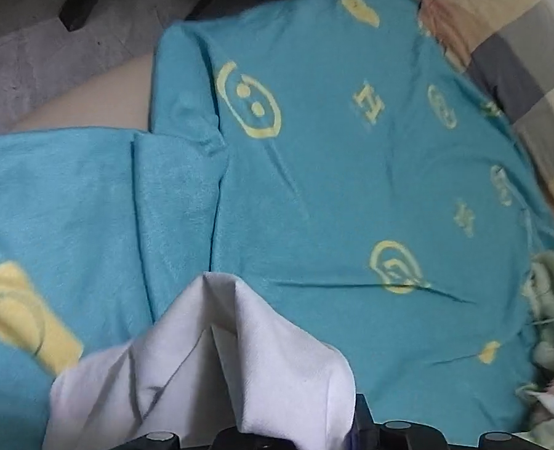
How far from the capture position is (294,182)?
36.5 cm

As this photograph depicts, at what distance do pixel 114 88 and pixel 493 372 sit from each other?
1.633 ft

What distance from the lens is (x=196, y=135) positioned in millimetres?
304

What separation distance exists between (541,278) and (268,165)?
24.35 inches

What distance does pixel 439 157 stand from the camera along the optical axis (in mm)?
584

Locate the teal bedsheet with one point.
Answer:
(337,187)

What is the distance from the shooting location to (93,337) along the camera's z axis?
0.212 m

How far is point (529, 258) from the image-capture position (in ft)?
2.285

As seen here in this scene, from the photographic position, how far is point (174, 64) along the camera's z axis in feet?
1.146

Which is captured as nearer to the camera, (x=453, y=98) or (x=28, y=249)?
(x=28, y=249)

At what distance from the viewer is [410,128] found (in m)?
0.558

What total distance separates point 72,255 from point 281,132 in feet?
0.683

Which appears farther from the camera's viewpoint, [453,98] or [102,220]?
[453,98]

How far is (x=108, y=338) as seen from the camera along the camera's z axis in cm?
21.8

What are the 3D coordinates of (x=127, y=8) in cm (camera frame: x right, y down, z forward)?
(-32.6, -47.0, 88.0)

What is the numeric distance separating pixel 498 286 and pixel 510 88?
0.464m

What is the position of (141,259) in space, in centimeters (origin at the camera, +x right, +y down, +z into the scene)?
(-7.6, 1.8, 25.2)

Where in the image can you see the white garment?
[226,359]

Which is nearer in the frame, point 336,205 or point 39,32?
point 336,205
